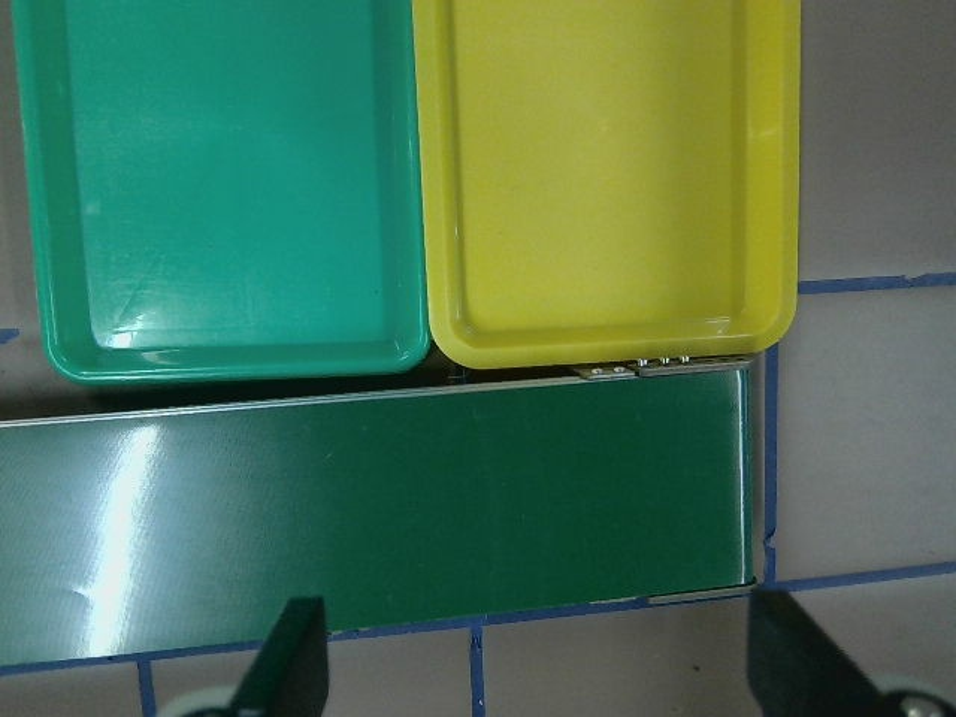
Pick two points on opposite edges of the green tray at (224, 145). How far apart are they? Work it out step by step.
Actual size ≈ 24.5 cm
Opposite edges: (30, 193), (417, 177)
Size in pixels = √((417 − 30)² + (193 − 177)²) = 387 px
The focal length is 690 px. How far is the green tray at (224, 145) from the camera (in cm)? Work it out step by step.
Distance = focal length × actual size ÷ size in pixels = 690 × 24.5 ÷ 387 = 43.7 cm
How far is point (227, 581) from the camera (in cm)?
43.3
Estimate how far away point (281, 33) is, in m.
0.461
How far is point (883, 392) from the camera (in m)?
0.544
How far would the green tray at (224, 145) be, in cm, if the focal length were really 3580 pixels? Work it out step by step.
Distance = focal length × actual size ÷ size in pixels = 3580 × 24.5 ÷ 387 = 226.6 cm
